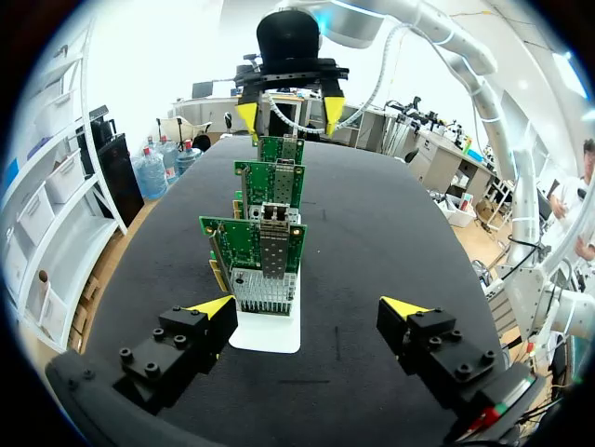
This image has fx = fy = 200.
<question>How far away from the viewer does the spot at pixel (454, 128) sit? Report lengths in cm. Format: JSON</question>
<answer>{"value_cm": 199.1}</answer>
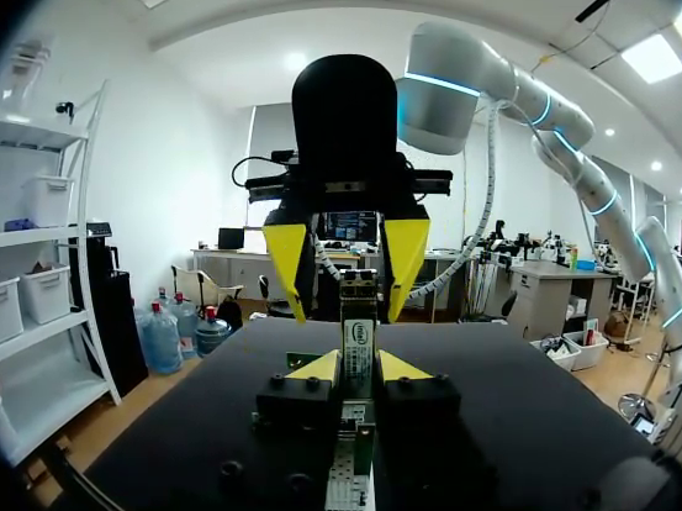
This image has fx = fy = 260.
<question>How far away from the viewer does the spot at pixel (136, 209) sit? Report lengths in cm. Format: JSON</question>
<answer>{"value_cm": 159.0}</answer>
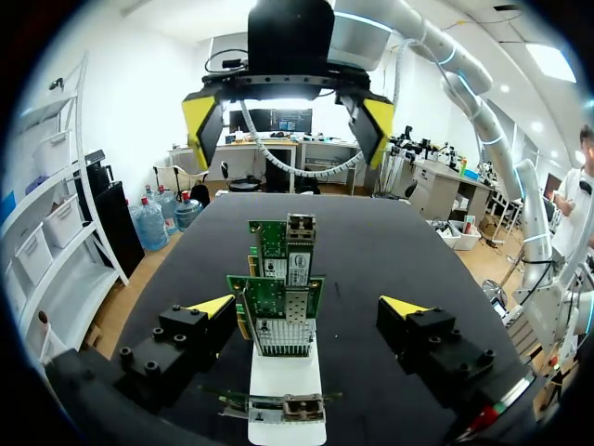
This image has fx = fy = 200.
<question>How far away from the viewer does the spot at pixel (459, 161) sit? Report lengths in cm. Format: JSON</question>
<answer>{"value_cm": 209.2}</answer>
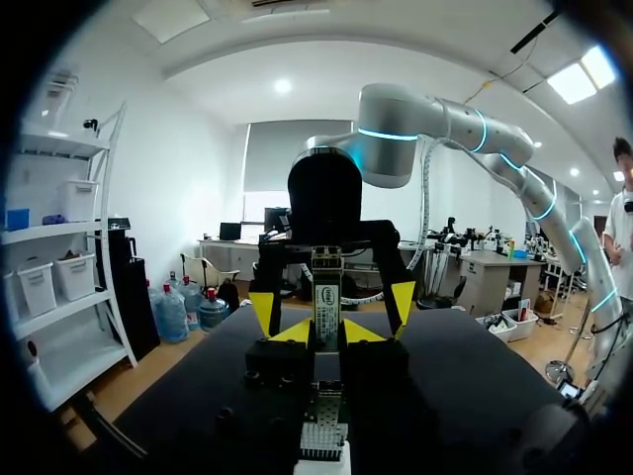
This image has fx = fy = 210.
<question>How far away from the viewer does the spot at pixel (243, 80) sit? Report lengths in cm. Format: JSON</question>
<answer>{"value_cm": 160.9}</answer>
